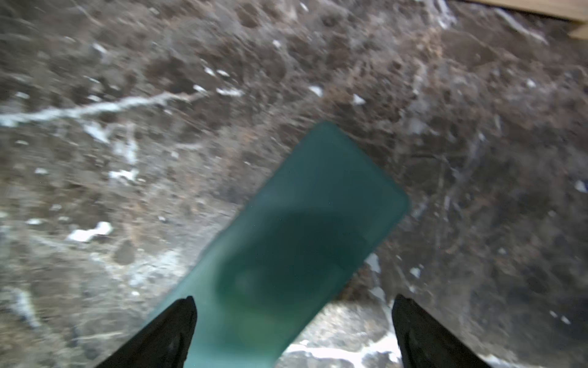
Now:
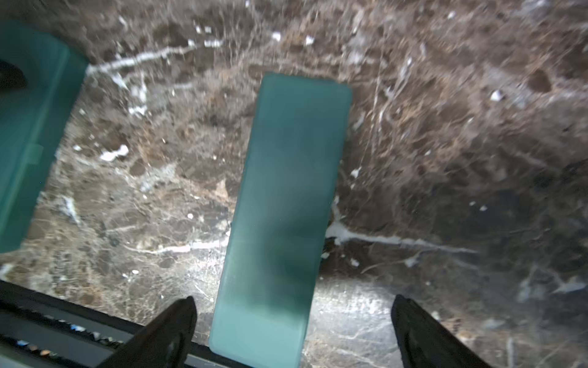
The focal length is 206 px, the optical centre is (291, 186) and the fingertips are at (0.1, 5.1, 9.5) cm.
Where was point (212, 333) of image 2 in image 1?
out of view
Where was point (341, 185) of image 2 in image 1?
[398, 287]
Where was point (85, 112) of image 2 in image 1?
[46, 172]
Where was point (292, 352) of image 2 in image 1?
out of view
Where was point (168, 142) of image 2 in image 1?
[168, 220]
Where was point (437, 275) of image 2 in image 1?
out of view
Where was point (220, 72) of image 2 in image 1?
[241, 131]
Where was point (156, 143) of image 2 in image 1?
[150, 220]
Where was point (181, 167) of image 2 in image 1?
[186, 256]
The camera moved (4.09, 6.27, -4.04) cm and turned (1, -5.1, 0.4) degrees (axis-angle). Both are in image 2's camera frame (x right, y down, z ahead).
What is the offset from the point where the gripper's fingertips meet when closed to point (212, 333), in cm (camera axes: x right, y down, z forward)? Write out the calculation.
Match in image 1: out of view, so can't triangulate
Depth by eye ≈ 13.9 cm
Right of the camera ≈ -5.3 cm
Down from the camera ≈ 9.2 cm
From the fingertips = (right, down, depth) - fingertips = (-5.3, 9.2, 13.9) - (0.1, 5.1, 9.5) = (-5.4, 4.1, 4.4) cm
Between the fingers? no
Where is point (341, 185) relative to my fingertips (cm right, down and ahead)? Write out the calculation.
Match in image 1: (398, 287)
Lens distortion: small
Corrected for the turn = (398, 287) rotated by (-1, 5.1, -0.4) degrees = (424, 296)
Disparity in y = 296 - 185 = 111 px
Pixels from centre = 296 - 186 = 110 px
Depth = (focal length · move down - pixels from centre · move ahead) / disparity = (206 · 6.27 - 110 · (-4.04)) / 111 = (1291.62 - (-444.4)) / 111 = 1736.02 / 111 = 15.6 cm
Right of the camera = (x - centre x) · depth / focal length = (341 - 291) · 15.6 / 206 = 3.8 cm
Down from the camera = (y - centre y) · depth / focal length = (185 - 186) · 15.6 / 206 = -0.1 cm
From the fingertips = (right, down, depth) - fingertips = (3.8, -0.1, 15.6) - (0.1, 5.1, 9.5) = (3.7, -5.2, 6.1) cm
Between the fingers? no
